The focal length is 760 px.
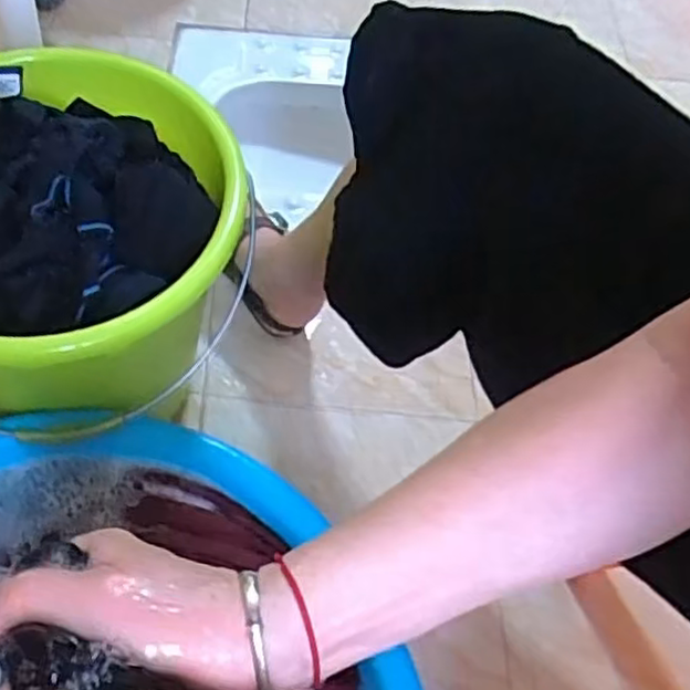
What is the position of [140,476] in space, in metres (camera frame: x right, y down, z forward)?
(-0.166, 0.106, 0.611)

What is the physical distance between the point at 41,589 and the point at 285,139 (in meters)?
0.903

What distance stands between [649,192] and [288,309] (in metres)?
0.385

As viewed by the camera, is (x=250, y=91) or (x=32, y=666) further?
(x=250, y=91)

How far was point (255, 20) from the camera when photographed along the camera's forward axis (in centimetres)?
113.4

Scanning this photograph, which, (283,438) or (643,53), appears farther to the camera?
(643,53)

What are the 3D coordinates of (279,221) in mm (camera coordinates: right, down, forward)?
(-75, -139, 845)

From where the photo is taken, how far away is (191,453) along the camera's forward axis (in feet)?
2.009

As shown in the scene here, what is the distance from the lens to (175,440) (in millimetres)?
613

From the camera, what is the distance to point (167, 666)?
29.0cm

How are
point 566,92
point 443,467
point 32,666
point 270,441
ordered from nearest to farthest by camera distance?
1. point 32,666
2. point 443,467
3. point 566,92
4. point 270,441

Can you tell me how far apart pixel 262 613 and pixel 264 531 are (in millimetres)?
300

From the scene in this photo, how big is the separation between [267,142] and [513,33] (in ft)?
2.239

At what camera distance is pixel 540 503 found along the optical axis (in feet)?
1.089

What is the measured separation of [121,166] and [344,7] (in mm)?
693

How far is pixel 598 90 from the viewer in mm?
470

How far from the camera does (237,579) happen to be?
0.316m

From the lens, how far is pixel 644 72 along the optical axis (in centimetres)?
119.6

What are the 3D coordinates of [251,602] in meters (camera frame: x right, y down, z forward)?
(-0.038, 0.100, 0.307)

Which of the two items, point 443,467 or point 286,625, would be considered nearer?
point 286,625

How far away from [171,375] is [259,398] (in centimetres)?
9.8

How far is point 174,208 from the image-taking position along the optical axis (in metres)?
0.593

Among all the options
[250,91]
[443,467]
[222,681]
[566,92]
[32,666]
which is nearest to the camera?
[32,666]
